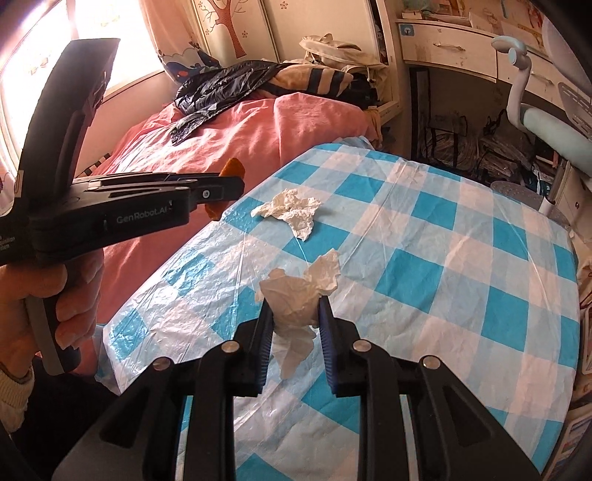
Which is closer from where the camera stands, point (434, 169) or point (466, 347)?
point (466, 347)

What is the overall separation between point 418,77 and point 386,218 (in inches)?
44.01

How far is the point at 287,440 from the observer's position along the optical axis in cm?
11.8

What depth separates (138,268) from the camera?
0.265m

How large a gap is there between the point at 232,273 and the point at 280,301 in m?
0.131

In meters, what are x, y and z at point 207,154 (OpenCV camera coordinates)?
(-0.168, -0.177, 0.381)

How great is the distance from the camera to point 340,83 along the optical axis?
51.6cm

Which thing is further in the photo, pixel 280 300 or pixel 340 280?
pixel 340 280

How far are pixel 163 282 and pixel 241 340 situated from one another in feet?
0.721

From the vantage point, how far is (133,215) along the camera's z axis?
7.9 cm

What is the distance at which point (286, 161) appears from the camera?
392mm

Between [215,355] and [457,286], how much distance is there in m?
0.204

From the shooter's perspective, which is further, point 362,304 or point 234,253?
point 234,253

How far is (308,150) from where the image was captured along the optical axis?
1.324 ft

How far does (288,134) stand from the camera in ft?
1.348

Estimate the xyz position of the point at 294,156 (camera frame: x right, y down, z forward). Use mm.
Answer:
(-2, -170, 398)

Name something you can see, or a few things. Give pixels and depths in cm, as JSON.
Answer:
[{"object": "held tissue", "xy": [296, 307], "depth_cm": 11.6}]

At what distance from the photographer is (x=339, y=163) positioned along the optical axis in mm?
346
